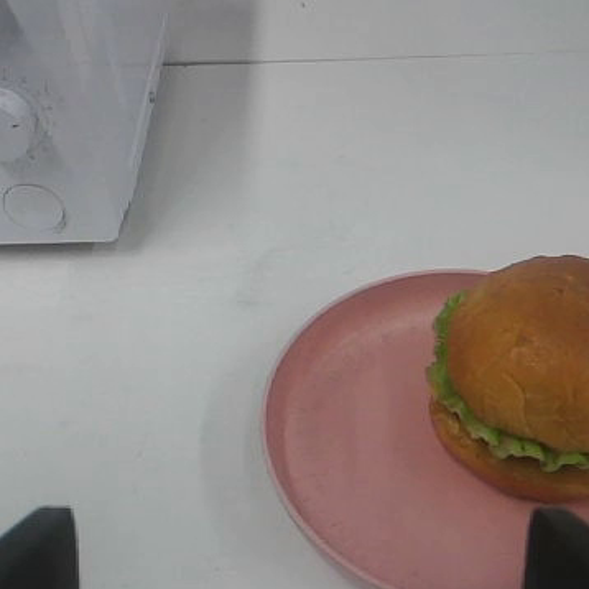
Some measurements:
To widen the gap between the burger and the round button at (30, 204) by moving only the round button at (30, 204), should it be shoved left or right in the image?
left
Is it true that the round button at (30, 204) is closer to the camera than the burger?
no
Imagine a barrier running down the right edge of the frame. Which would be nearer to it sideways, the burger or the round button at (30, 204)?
the burger
